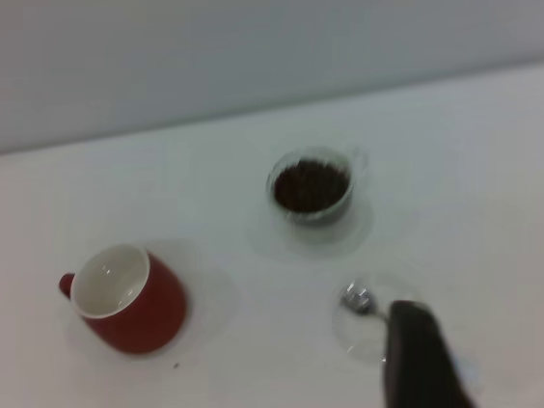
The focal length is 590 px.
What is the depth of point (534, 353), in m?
0.478
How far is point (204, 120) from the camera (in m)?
0.771
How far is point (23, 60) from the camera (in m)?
0.700
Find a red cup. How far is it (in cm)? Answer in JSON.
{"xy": [145, 320], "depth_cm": 52.4}
